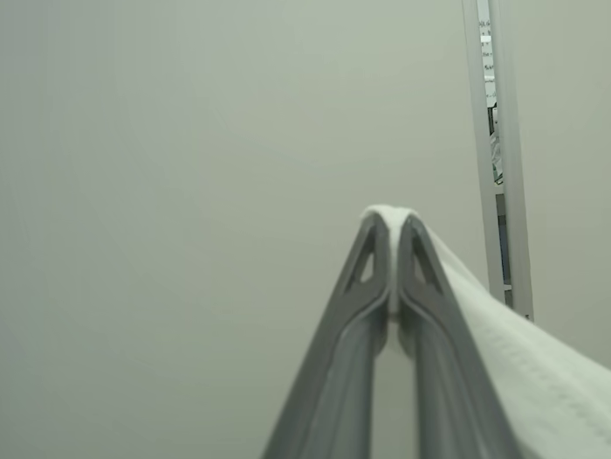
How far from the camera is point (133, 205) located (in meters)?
0.801

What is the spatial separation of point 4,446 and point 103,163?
529 mm

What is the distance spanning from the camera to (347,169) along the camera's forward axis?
781mm

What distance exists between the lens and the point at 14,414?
83.2 centimetres

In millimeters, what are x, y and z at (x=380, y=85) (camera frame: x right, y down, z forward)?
(139, -269, 768)

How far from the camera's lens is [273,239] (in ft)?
2.610

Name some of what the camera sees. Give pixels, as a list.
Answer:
- white cloth (605, 431)

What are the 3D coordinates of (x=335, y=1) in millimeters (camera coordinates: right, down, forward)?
(55, -420, 761)

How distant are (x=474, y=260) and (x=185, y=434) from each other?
0.619m

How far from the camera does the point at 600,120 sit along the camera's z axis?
0.741 metres

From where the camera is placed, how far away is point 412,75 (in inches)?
30.09

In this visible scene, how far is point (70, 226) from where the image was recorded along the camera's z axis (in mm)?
807

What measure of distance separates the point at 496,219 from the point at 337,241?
31.1 centimetres

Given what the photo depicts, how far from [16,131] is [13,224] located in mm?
160

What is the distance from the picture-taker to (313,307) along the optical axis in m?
0.800
